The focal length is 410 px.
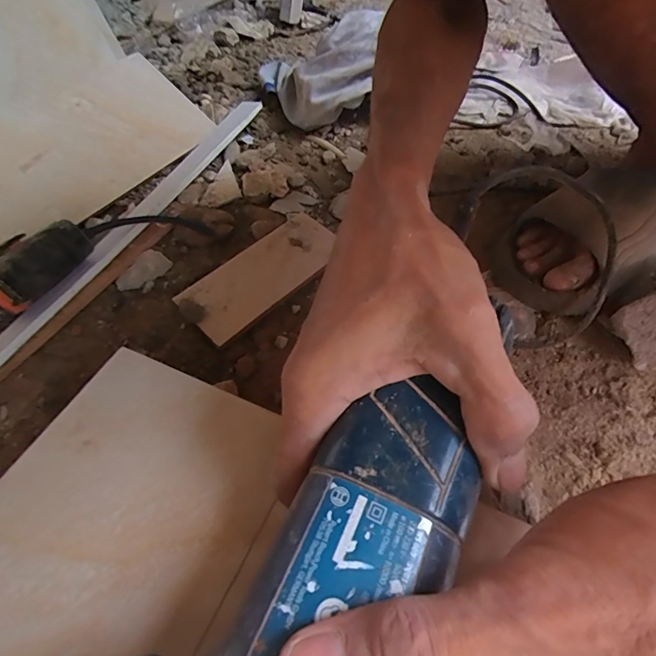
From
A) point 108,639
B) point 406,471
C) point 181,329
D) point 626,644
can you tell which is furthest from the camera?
point 181,329

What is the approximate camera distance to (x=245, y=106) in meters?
0.597

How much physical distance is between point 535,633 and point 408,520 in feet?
0.140

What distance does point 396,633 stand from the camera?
101mm

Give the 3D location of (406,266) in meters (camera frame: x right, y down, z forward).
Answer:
(0.031, -0.024, 0.159)

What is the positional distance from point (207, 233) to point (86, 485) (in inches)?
11.44

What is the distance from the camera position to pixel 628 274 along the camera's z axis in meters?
0.381

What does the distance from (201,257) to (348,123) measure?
0.341m

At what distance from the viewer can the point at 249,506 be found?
21.0 centimetres

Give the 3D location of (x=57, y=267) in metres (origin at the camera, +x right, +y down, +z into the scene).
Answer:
(-0.239, -0.054, 0.361)

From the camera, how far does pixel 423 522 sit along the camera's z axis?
13.2cm

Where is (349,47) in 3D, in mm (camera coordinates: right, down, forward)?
(28, -377, 547)

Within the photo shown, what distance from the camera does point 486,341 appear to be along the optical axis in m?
0.140

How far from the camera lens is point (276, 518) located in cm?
20.6

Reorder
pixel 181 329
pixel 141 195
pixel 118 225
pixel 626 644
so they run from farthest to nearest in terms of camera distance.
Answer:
pixel 141 195
pixel 118 225
pixel 181 329
pixel 626 644

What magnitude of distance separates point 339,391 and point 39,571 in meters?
0.177

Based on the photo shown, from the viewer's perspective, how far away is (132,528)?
207 mm

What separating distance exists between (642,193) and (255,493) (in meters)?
0.426

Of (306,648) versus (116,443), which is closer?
(306,648)

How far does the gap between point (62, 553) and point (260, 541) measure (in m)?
0.099

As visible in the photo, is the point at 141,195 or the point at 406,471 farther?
the point at 141,195

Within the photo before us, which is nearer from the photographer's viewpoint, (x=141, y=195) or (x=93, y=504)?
(x=93, y=504)

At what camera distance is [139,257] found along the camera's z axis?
0.423 meters
